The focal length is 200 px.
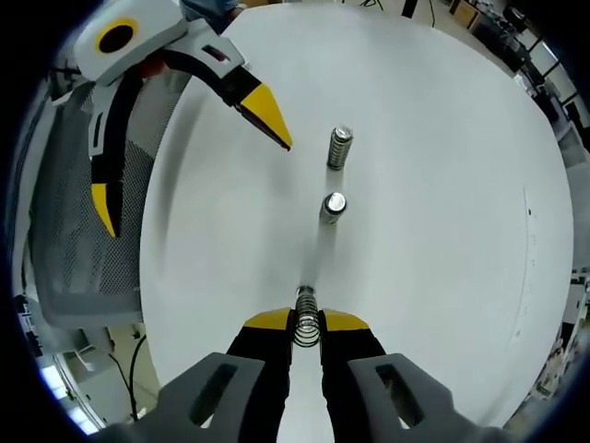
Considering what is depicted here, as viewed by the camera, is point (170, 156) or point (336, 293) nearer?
point (336, 293)

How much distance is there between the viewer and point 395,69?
18.7cm

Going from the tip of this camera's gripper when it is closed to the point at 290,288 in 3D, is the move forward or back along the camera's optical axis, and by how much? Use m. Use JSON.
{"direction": "forward", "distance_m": 0.041}

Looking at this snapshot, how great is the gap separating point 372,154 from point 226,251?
16.9 centimetres

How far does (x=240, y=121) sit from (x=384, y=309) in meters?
0.244

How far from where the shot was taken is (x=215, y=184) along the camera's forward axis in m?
0.180

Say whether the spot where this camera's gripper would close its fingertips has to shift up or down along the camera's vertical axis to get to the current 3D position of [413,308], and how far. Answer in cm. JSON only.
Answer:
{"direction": "down", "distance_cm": 2.0}

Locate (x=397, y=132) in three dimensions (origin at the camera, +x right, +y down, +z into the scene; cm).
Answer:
(10.2, -10.0, 17.6)

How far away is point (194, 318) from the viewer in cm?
16.7

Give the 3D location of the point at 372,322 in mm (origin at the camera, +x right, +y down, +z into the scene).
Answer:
(66, 91, 159)

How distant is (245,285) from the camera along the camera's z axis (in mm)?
168

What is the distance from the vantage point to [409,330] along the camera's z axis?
0.510 feet

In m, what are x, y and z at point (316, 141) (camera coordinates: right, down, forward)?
(0.014, -0.082, 0.179)

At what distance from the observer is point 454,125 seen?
0.174m

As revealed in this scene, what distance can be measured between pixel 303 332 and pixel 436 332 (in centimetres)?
16.3

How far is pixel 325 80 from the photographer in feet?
0.615

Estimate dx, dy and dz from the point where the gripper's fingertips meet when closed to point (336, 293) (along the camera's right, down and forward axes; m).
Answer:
(0.025, -0.001, 0.038)

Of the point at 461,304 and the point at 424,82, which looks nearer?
the point at 461,304

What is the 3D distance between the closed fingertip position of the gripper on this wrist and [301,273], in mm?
46

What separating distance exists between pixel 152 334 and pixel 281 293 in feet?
0.639

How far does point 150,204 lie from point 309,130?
0.666 feet

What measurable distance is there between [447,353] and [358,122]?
0.289 m

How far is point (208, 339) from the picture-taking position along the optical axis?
164 millimetres

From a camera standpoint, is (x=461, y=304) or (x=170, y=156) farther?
(x=170, y=156)

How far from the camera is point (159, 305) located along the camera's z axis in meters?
0.170
